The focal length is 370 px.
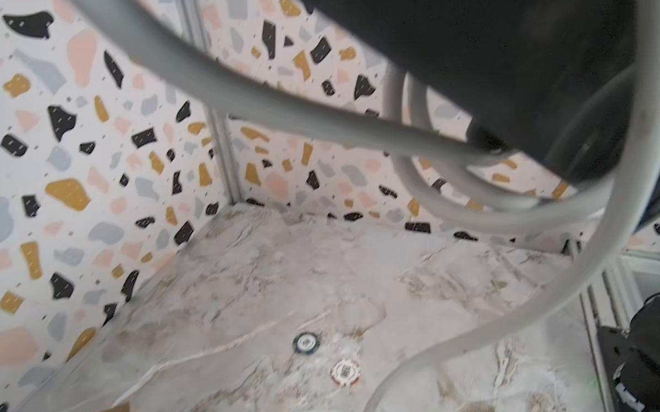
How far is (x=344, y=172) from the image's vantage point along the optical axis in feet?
2.570

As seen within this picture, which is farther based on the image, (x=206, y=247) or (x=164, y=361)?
(x=206, y=247)

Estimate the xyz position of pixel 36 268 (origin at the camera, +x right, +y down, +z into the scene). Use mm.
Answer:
(-401, 83, 526)

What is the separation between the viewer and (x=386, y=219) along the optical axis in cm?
80.4

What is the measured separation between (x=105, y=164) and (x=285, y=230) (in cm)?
32.6

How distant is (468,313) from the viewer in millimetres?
561

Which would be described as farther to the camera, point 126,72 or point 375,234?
point 375,234

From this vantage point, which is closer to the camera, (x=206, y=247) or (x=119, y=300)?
(x=119, y=300)

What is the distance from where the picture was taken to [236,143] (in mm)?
831

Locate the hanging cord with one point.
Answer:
(504, 324)

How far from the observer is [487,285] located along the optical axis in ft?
1.998

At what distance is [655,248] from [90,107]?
985 mm

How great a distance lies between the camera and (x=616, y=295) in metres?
0.575

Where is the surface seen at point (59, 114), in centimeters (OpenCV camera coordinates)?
(-37.0, -11.3, 55.1)

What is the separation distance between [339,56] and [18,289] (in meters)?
0.592

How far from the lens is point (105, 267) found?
622mm

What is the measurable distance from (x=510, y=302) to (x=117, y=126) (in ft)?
2.263

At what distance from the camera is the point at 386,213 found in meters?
0.796
